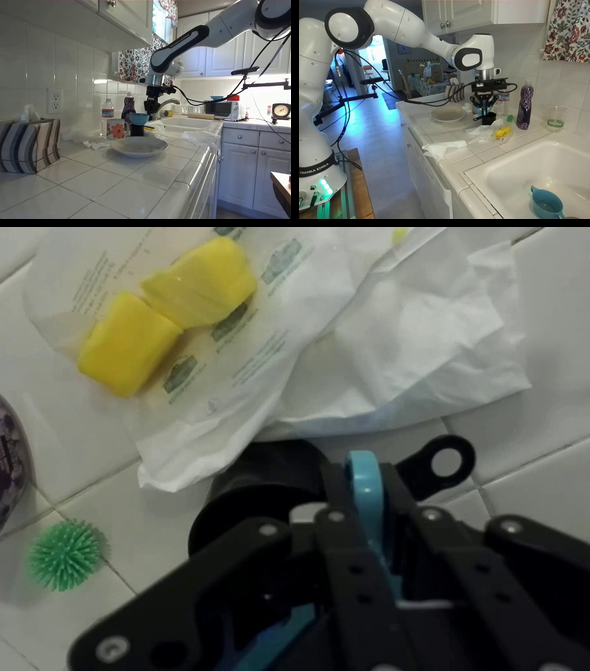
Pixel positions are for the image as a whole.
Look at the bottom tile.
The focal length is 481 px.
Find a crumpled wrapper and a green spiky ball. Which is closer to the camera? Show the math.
Crumpled wrapper: at (310, 314), depth ~ 21.4 cm
Green spiky ball: at (66, 555), depth ~ 27.7 cm
Compare the depths: 21.4 < 27.7
Answer: crumpled wrapper
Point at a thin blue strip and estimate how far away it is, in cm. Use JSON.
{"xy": [368, 487], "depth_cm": 15.2}
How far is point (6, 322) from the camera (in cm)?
25.0
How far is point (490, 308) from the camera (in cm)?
22.5
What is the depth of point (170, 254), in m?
0.218
